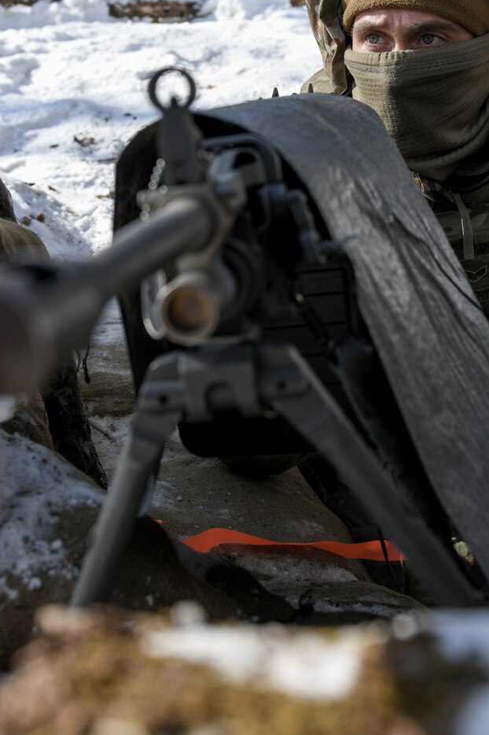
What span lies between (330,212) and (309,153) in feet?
0.32

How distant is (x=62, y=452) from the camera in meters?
2.11

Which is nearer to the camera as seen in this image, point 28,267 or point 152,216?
point 28,267

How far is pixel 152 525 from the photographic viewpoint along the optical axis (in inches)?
64.0

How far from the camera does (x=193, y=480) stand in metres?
2.57

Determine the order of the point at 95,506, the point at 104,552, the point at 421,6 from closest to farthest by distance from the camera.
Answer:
1. the point at 104,552
2. the point at 95,506
3. the point at 421,6

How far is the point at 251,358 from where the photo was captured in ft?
3.43

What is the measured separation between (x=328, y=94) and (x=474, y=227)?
645 millimetres

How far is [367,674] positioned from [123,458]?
430 mm

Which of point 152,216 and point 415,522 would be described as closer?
point 152,216

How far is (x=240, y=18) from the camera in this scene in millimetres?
5821

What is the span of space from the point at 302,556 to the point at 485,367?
2.35ft

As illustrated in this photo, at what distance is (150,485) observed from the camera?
1.40m

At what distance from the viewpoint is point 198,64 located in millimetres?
5039

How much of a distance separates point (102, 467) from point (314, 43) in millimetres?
3542

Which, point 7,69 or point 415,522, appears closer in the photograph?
point 415,522

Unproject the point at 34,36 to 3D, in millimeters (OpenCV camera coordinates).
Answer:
(-1261, -1969, 5595)

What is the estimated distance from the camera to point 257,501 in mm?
2479

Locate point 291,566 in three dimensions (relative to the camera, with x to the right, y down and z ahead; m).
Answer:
(0.10, 0.41, 2.09)

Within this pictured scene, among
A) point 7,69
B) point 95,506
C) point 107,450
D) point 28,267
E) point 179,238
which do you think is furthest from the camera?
point 7,69

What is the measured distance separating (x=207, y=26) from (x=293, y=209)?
16.0 ft

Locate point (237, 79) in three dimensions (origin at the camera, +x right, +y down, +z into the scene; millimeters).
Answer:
(-40, -1453, 4760)

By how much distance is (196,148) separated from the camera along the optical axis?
1025mm
